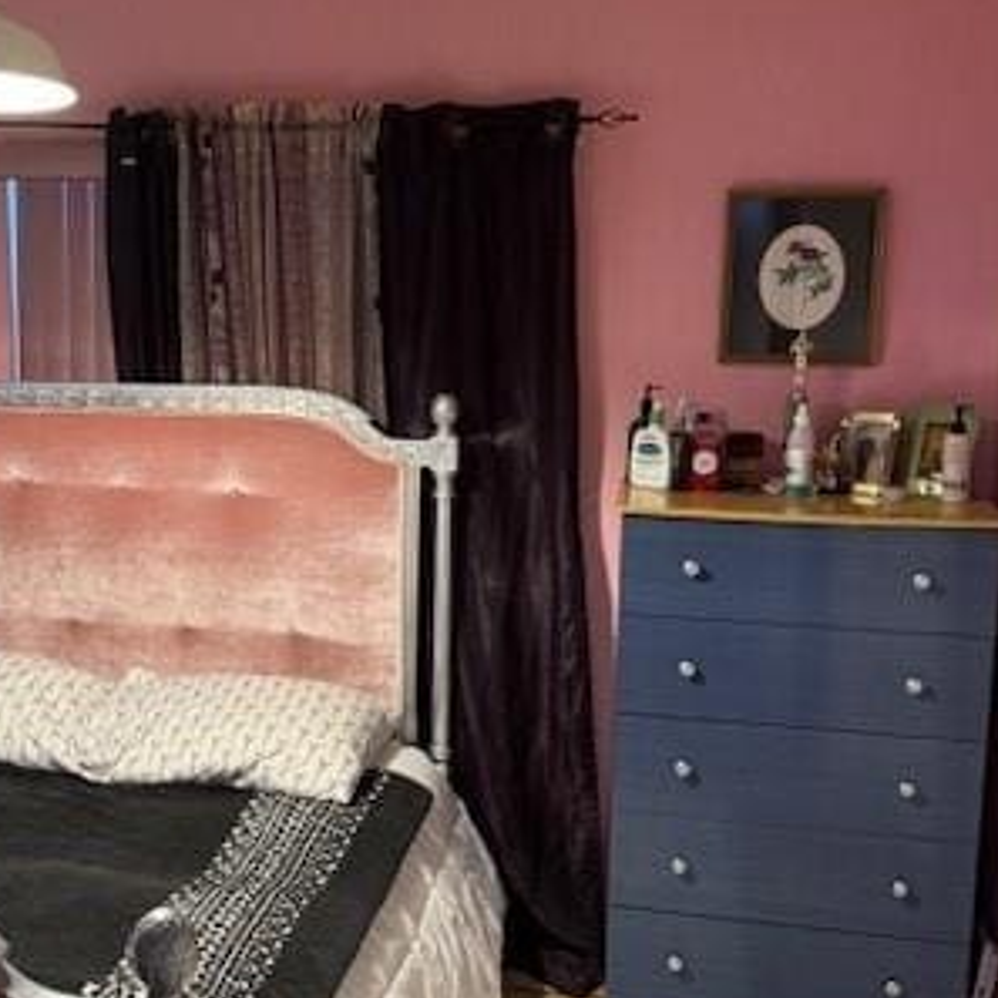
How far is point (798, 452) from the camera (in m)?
3.309
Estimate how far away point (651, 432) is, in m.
3.373
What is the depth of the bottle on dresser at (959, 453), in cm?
324.0
